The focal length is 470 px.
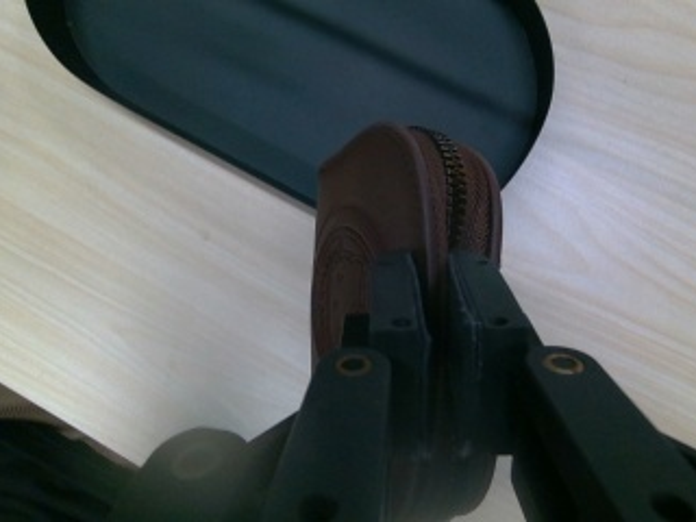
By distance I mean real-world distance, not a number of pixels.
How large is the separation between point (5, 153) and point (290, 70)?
0.612 feet

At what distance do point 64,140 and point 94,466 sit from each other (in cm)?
22.7

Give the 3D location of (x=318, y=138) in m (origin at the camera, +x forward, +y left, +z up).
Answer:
(0.270, 0.016, 0.070)

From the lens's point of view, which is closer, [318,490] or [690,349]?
[318,490]

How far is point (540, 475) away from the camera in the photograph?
62mm

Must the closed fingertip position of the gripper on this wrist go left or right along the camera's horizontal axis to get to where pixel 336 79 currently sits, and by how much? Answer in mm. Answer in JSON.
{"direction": "left", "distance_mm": 24}

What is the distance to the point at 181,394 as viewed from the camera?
0.30 meters

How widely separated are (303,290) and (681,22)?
0.25 meters

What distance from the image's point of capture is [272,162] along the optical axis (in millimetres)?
276

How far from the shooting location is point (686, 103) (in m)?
0.24

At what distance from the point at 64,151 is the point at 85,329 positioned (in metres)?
0.11

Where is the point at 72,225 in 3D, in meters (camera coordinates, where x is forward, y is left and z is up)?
(0.303, 0.168, 0.022)

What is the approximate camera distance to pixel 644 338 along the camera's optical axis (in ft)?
0.82

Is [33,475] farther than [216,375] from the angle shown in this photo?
Yes

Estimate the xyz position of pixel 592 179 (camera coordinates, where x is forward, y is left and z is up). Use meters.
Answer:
(0.248, -0.134, 0.045)

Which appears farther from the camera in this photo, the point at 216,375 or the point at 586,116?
the point at 216,375

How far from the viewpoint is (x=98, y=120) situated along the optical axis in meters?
0.29

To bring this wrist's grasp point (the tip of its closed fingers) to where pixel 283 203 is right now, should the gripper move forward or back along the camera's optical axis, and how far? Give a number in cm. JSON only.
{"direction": "forward", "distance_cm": 16.7}

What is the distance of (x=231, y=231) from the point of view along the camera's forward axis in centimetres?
28.5

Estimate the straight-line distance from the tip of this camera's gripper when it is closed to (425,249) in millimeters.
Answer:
11

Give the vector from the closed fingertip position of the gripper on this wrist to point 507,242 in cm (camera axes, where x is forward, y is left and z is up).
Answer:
(14.7, -7.2, 1.7)

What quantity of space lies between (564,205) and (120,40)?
0.27 meters

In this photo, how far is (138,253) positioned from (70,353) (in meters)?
0.08

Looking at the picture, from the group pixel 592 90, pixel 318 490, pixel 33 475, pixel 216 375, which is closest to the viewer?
pixel 318 490

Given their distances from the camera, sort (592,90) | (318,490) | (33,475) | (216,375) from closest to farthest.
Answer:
(318,490), (592,90), (216,375), (33,475)

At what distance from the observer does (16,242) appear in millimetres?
311

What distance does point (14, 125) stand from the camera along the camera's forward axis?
305 mm
